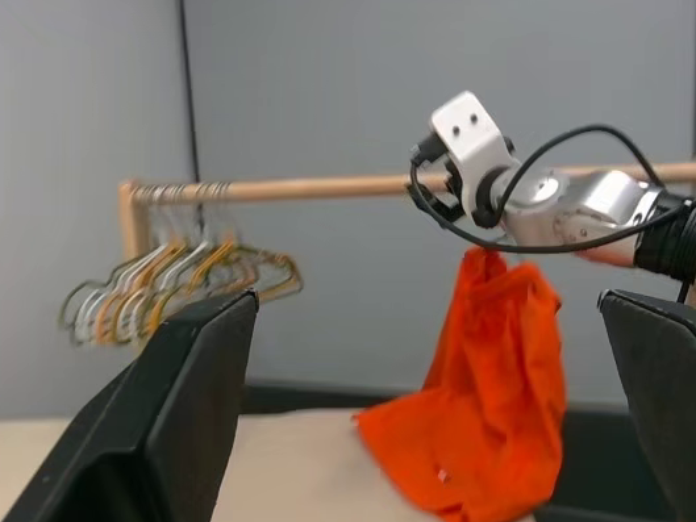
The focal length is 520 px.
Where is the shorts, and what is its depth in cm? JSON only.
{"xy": [487, 399], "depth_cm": 60.4}
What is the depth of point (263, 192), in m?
0.69
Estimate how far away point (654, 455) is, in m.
0.09
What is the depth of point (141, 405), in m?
0.07
